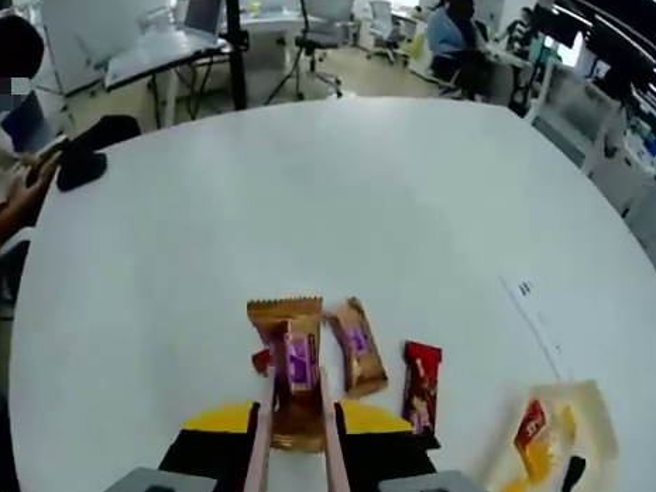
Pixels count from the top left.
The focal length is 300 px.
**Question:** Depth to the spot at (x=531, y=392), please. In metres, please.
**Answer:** about 0.197 m

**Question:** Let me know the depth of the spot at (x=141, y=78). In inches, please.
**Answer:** about 17.2 in

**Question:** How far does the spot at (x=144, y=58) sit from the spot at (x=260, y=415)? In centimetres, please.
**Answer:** about 73.7 cm

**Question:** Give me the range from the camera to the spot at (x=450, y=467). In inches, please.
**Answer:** about 7.1 in

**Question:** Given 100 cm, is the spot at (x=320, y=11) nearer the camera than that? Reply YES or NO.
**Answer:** NO

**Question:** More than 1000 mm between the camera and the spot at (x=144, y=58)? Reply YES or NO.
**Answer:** NO

